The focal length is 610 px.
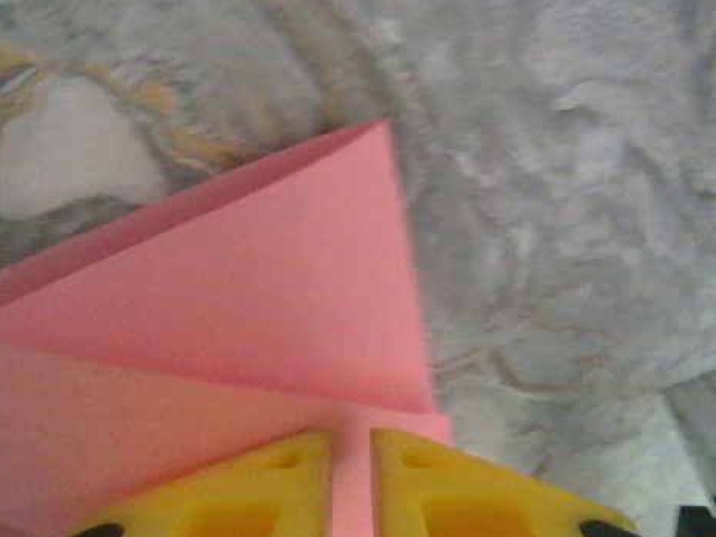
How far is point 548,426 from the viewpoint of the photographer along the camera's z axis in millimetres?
175

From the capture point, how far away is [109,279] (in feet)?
0.230

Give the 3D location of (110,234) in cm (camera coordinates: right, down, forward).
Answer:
(-3.3, -0.5, 7.9)

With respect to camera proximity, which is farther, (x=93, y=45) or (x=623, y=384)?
(x=623, y=384)

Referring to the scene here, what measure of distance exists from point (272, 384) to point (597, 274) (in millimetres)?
123

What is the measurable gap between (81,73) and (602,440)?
18.9cm

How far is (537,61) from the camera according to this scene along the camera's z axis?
5.35 inches

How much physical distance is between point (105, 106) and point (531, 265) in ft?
0.355

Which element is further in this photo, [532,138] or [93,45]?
[532,138]

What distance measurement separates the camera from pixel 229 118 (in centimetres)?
8.9

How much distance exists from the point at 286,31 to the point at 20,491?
0.232ft

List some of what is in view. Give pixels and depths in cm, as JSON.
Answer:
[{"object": "folded paper", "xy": [240, 294], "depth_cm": 7.9}]

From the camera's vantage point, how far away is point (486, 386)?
150 millimetres

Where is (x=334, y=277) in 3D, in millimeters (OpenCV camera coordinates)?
(-3, 1, 90)

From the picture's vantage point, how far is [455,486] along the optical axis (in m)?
0.073

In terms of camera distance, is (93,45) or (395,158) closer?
(93,45)

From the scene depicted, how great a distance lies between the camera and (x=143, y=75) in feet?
0.260

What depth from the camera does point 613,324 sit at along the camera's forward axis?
0.621 ft
